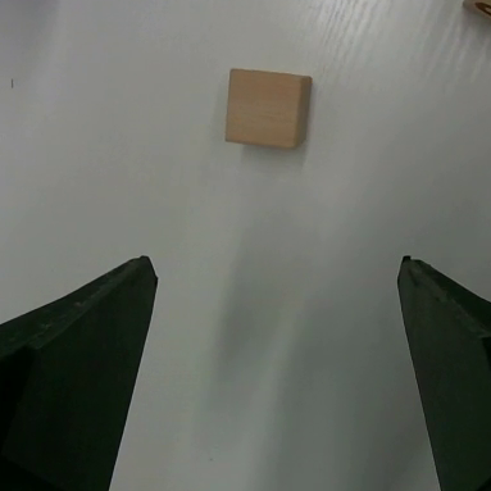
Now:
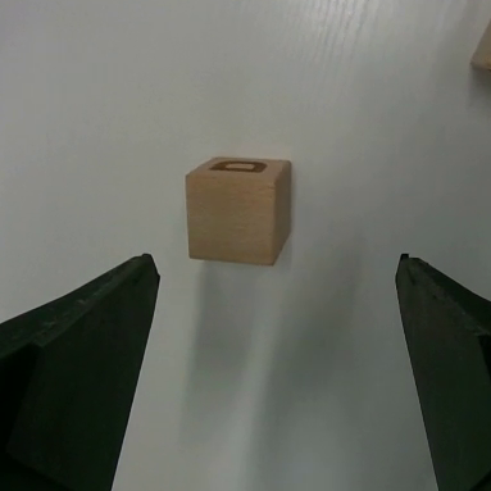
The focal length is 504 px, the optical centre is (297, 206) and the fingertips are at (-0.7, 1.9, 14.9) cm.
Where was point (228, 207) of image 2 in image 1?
[262, 98]
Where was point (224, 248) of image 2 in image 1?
[256, 131]
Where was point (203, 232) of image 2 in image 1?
[239, 117]
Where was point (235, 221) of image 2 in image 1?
[266, 109]
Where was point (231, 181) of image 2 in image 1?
[267, 76]
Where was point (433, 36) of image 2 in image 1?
out of view
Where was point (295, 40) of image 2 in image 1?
out of view
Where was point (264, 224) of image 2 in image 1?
[290, 115]
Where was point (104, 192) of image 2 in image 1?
[150, 98]
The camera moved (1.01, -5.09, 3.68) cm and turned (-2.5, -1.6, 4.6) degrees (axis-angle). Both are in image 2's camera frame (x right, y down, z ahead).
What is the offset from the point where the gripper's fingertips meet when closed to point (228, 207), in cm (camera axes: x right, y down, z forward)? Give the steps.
Same point in image 1: (262, 98)
Lens distortion: small
Corrected for the turn = (262, 98) rotated by (2.5, 1.6, -4.6) degrees = (266, 78)
Parallax in y = 78 - 207 = -129 px
Pixels from centre = 78 - 206 = -128 px
Depth = (focal length * move down - pixels from centre * move ahead) / parallax = (504 * (-5.09) - (-128) * 3.68) / (-129) = (-2565.36 - (-471.04)) / (-129) = -2094.32 / (-129) = 16.2 cm
Right of the camera = (x - centre x) * depth / focal length = (228 - 297) * 16.2 / 504 = -2.2 cm
Down from the camera = (y - centre y) * depth / focal length = (207 - 206) * 16.2 / 504 = 0.0 cm
From the fingertips = (right, down, depth) - fingertips = (-2.2, 0.0, 16.2) - (-0.7, 1.9, 14.9) = (-1.5, -1.9, 1.3) cm
If I closed now, would that point be between the fingertips? no
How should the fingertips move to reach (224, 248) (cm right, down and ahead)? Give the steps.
Same point in image 1: (256, 131)
Lens distortion: small
Corrected for the turn = (256, 131) rotated by (2.5, 1.6, -4.6) degrees = (263, 112)
Parallax in y = 112 - 248 = -136 px
Pixels from centre = 112 - 206 = -94 px
Depth = (focal length * move down - pixels from centre * move ahead) / parallax = (504 * (-5.09) - (-94) * 3.68) / (-136) = (-2565.36 - (-345.92)) / (-136) = -2219.44 / (-136) = 16.3 cm
Right of the camera = (x - centre x) * depth / focal length = (224 - 297) * 16.3 / 504 = -2.4 cm
Down from the camera = (y - centre y) * depth / focal length = (248 - 206) * 16.3 / 504 = 1.4 cm
From the fingertips = (right, down, depth) - fingertips = (-2.4, 1.4, 16.3) - (-0.7, 1.9, 14.9) = (-1.7, -0.5, 1.4) cm
If I closed now, would that point be between the fingertips? maybe
